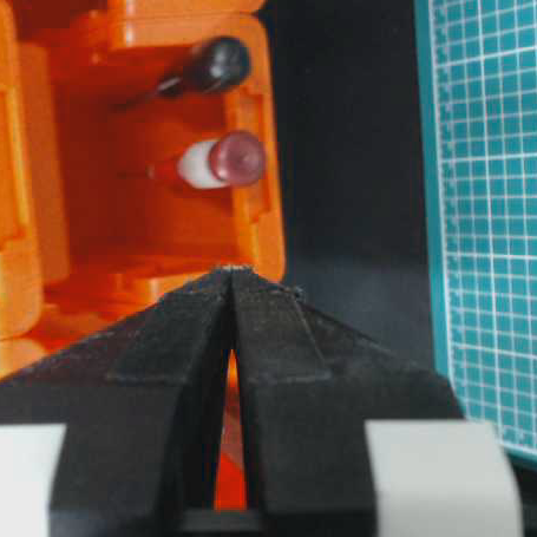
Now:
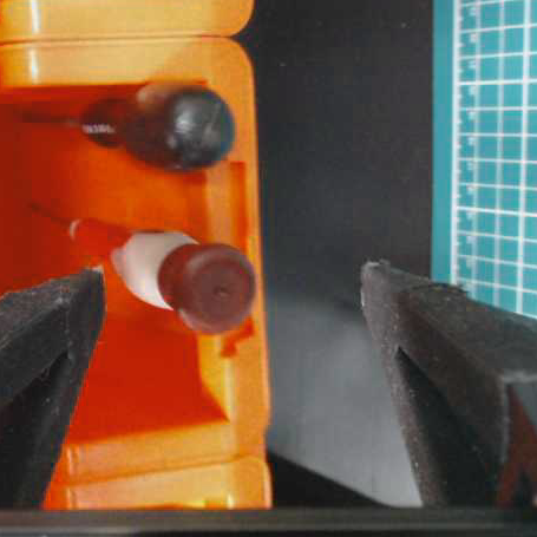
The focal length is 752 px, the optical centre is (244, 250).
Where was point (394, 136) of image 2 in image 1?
[393, 113]
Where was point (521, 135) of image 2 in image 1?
[482, 98]
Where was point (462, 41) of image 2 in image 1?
[436, 35]
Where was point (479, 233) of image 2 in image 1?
[458, 178]
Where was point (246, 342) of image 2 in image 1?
[266, 215]
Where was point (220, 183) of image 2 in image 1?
[247, 109]
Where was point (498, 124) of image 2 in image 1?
[465, 93]
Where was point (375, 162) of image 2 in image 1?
[380, 136]
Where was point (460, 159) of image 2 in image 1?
[441, 123]
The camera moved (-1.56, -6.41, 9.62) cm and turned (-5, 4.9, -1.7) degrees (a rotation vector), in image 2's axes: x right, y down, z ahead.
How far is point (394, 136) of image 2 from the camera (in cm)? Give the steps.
In image 1: (393, 113)
Lens distortion: small
With the camera's turn undone = (393, 113) rotated by (5, -4.9, 1.7) degrees = (334, 50)
Shift in y = 50 − 136 = -86 px
Pixels from centre = 50 − 250 = -200 px
Depth = (focal length × move down − pixels from centre × move ahead) / shift = (752 × (-6.41) − (-200) × 9.62) / (-86) = (-4820.32 − (-1924)) / (-86) = -2896.32 / (-86) = 33.7 cm
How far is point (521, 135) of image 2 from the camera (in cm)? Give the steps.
In image 1: (482, 98)
Lens distortion: small
With the camera's turn undone = (482, 98) rotated by (5, -4.9, 1.7) degrees = (422, 39)
Shift in x = 422 − 521 = -99 px
Pixels from centre = 422 − 244 = 178 px
Depth = (focal length × move right − pixels from centre × move ahead) / shift = (752 × (-1.56) − 178 × 9.62) / (-99) = (-1173.12 − 1712.36) / (-99) = -2885.48 / (-99) = 29.1 cm
